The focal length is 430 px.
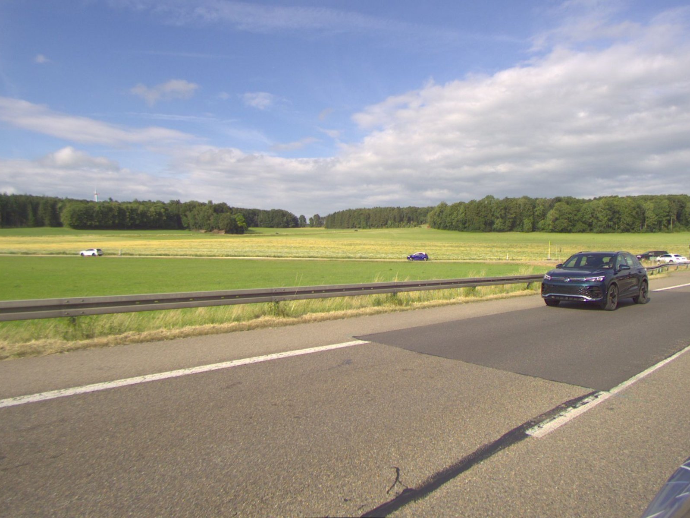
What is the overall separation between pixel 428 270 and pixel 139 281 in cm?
3407

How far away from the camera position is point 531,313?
35.6 feet

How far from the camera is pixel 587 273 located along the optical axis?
11774 mm

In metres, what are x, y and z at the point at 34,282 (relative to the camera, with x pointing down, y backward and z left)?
(2.00, -39.18, 28.10)

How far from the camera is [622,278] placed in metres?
12.1

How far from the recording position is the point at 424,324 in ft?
30.1

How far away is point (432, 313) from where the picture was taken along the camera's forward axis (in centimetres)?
1090

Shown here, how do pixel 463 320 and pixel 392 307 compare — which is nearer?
pixel 463 320

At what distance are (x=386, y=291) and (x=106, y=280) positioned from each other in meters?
37.6

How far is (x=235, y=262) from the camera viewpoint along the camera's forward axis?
76403 millimetres

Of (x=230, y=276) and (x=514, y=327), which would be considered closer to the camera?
(x=514, y=327)

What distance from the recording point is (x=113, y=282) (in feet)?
131

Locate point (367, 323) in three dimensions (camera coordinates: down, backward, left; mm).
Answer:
(1353, -9322, -489)

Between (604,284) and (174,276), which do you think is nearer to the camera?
(604,284)

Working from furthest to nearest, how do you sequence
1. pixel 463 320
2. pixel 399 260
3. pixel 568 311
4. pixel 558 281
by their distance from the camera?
pixel 399 260
pixel 558 281
pixel 568 311
pixel 463 320

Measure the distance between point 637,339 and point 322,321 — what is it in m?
6.05

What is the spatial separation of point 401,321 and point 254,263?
2606 inches

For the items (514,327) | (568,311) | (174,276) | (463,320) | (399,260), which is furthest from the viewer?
(399,260)

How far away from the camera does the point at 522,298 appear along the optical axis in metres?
14.7

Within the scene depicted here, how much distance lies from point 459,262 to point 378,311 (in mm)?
65187

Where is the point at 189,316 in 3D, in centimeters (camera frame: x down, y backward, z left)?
(176, -1375, 495)

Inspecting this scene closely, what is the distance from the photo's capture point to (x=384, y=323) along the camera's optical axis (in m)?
9.43

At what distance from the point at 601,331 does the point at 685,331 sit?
1.61 m
